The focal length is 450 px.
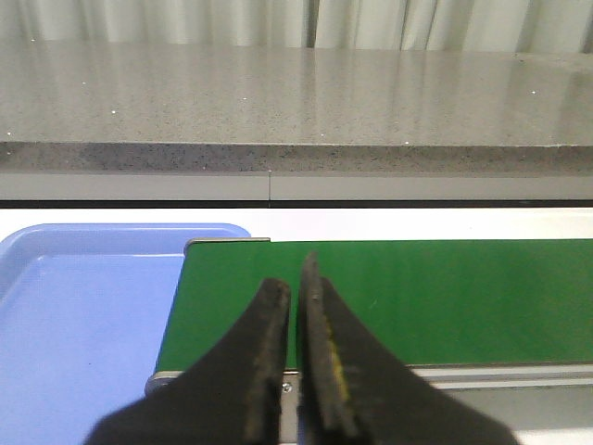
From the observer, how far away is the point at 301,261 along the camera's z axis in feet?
1.324

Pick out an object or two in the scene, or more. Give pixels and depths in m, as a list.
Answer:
- green conveyor belt (445, 297): 0.369 m
- blue tray (75, 316): 0.425 m

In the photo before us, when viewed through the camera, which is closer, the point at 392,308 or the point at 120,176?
the point at 392,308

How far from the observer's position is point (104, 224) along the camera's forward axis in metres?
0.511

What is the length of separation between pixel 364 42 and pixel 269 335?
3.688 ft

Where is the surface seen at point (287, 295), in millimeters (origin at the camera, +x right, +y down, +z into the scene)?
(-2, 22, 107)

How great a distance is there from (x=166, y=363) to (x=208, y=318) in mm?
48

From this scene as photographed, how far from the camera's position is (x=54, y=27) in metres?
1.085

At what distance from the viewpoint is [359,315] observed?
0.349 metres

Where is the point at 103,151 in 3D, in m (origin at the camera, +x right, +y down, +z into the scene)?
(-0.240, -0.062, 0.565)

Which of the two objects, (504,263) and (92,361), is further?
(504,263)

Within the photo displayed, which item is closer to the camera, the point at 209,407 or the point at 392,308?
the point at 209,407

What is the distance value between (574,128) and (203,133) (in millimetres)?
527

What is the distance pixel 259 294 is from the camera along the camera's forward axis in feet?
0.346

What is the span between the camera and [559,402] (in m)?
0.337

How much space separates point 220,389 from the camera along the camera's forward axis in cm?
6.5

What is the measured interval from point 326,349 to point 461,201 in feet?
1.960

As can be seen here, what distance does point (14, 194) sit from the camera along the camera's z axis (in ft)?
1.928
